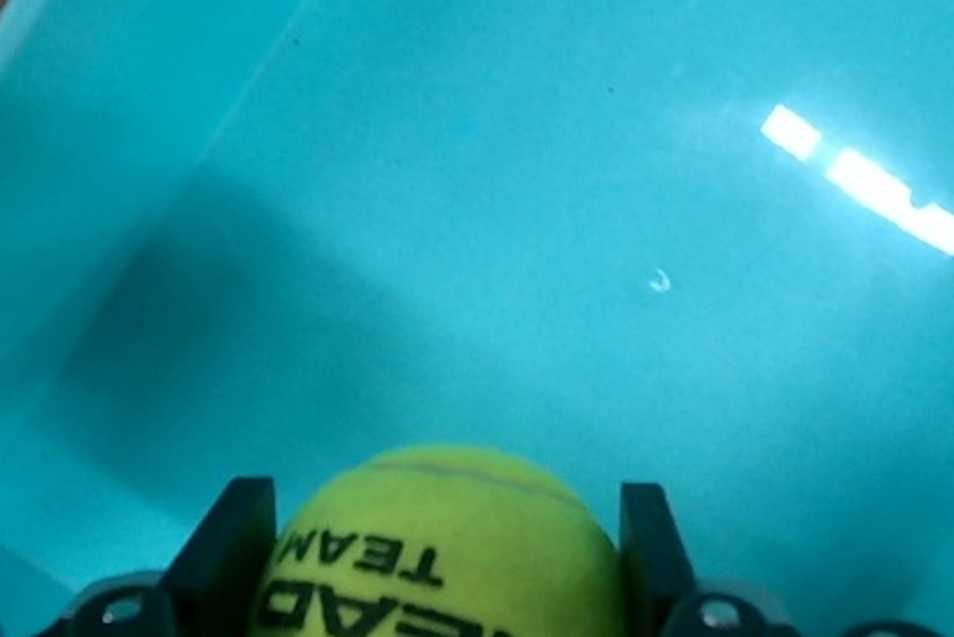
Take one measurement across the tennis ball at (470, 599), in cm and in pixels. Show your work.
Real span: about 5.3 cm
Opposite edges: (257, 599), (621, 599)
Span in the image = 621 - 257 = 364 px
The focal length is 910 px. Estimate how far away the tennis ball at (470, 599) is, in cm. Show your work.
Depth = focal length * real span / span in the image = 910 * 5.3 / 364 = 13.2 cm
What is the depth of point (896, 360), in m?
0.237
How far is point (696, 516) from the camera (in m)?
0.240
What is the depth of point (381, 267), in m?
0.228
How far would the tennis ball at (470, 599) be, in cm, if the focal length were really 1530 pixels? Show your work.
Depth = focal length * real span / span in the image = 1530 * 5.3 / 364 = 22.3 cm
